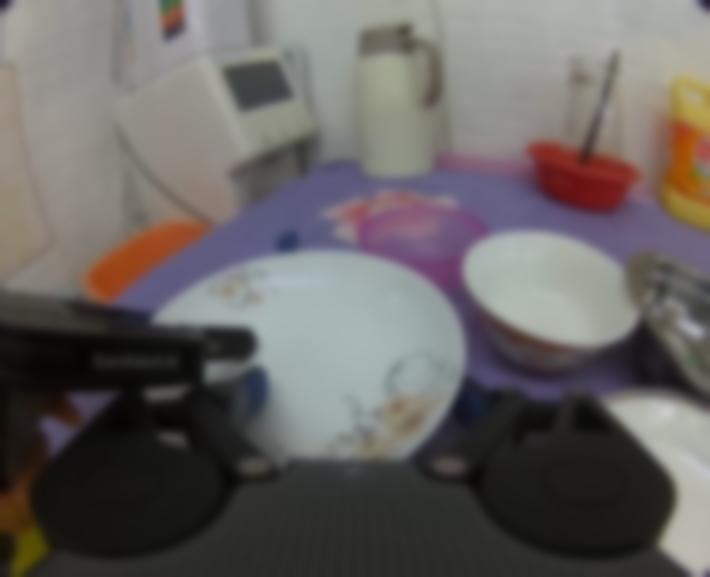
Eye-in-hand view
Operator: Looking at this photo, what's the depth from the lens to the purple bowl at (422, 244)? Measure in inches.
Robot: 11.1
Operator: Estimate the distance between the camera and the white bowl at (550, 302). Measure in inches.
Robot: 7.9
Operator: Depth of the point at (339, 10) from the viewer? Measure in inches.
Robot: 19.0
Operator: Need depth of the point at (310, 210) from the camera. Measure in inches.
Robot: 16.7
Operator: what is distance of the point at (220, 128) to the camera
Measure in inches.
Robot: 19.0
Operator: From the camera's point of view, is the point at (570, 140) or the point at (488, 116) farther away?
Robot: point at (488, 116)
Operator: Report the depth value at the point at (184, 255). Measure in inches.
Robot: 14.3
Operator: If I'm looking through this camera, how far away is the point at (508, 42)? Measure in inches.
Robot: 15.7
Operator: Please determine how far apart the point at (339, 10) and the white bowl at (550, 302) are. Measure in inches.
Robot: 25.5
